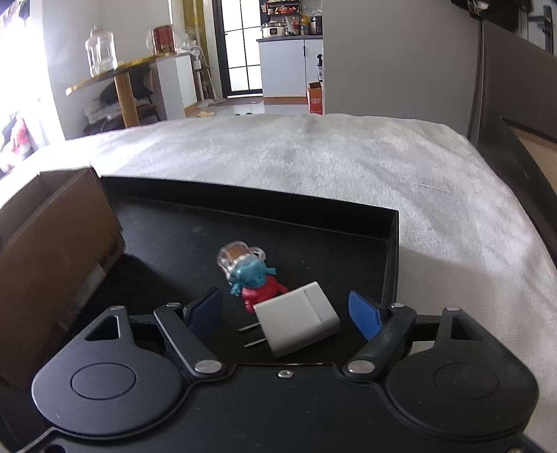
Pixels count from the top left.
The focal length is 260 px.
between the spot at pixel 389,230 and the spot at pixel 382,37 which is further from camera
The spot at pixel 382,37
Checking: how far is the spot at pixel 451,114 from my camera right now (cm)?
121.6 centimetres
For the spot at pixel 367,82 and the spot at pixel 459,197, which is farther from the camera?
The spot at pixel 367,82
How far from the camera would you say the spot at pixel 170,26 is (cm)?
79.5 centimetres
